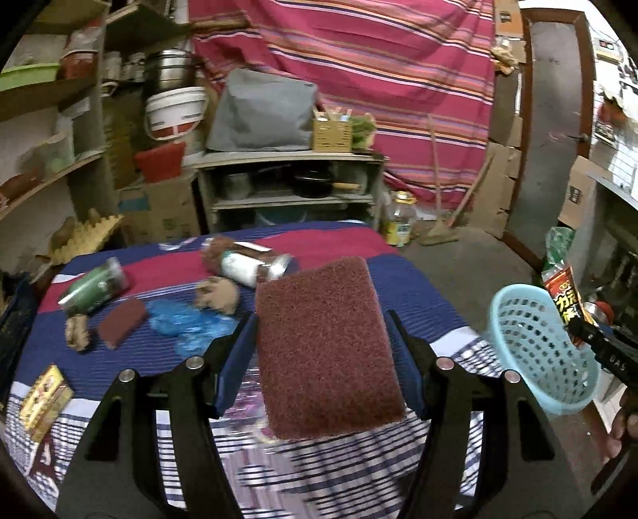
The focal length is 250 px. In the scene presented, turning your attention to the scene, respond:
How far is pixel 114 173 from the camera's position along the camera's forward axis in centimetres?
69.1

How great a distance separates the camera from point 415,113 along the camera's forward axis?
1.24m

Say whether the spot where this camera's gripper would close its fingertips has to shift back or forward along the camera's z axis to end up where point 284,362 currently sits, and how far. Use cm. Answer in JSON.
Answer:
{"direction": "back", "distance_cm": 2.9}

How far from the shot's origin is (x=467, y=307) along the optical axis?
1.01 m

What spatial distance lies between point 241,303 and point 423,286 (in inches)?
10.20

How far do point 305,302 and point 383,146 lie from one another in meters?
1.42

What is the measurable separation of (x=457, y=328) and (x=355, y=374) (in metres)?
0.24

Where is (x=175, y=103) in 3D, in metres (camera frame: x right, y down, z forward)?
(-0.629, -0.658, 0.793)

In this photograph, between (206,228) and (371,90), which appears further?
(371,90)

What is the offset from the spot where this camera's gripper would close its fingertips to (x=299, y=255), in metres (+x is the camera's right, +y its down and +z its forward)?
(-0.031, -0.033, 0.268)

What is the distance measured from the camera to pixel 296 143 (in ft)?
3.09

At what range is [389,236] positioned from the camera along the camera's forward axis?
52.33 inches

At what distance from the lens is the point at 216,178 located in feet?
3.22

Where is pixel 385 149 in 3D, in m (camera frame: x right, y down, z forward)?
(0.392, -0.615, 1.331)

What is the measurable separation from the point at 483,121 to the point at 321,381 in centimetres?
189.3

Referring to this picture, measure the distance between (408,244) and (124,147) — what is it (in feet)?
5.28

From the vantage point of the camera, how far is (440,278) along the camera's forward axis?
1188mm

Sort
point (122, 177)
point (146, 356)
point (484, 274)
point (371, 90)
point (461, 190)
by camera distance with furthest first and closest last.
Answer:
1. point (461, 190)
2. point (484, 274)
3. point (371, 90)
4. point (122, 177)
5. point (146, 356)

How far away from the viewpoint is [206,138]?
3.330 feet

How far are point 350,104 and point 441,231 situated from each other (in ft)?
3.22

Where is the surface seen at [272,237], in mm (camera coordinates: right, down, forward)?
(-83, -30, 436)

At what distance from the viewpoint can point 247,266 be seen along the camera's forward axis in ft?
1.03

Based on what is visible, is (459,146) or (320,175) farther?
(459,146)

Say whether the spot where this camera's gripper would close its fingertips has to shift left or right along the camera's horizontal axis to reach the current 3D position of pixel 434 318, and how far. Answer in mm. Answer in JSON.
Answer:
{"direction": "right", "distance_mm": 149}

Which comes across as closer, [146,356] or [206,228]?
[146,356]

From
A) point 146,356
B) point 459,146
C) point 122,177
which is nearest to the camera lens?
point 146,356

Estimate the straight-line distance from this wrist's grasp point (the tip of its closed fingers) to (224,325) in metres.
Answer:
0.16
